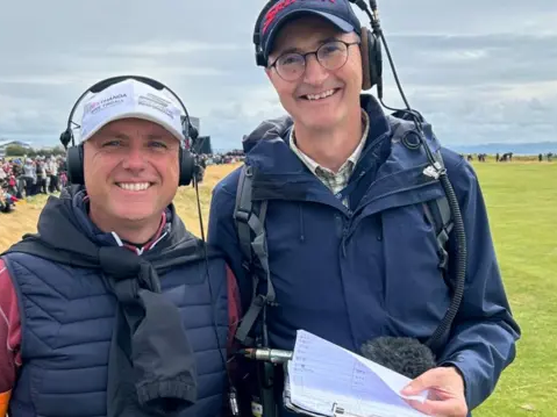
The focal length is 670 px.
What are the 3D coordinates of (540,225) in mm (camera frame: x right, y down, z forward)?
(7972, 532, 20735)

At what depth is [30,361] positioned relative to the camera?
2468mm

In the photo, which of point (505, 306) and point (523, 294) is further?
point (523, 294)

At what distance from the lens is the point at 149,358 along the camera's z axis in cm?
242

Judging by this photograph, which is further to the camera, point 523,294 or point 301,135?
point 523,294

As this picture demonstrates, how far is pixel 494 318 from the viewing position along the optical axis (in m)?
3.00

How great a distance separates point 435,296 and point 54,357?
1580 mm

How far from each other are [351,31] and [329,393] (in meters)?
1.52

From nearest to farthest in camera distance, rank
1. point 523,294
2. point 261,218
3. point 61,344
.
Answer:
point 61,344
point 261,218
point 523,294

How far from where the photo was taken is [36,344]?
7.96 feet

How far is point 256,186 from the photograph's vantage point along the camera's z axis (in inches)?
117

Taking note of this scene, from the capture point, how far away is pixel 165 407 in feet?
8.16

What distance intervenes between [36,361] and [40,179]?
3515 cm

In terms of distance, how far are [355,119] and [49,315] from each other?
1553 mm

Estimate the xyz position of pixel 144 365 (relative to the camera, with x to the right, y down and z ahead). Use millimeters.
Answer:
(-486, 570, 2407)

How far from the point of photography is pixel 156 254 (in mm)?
2721

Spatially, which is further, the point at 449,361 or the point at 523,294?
the point at 523,294

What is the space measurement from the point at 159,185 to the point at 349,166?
86cm

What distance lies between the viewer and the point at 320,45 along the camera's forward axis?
115 inches

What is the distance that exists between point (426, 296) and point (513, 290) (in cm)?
955

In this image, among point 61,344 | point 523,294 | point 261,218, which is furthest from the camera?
point 523,294

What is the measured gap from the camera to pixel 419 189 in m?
2.81

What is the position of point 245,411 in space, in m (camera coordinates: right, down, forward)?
(-0.15, 0.96, 3.15)
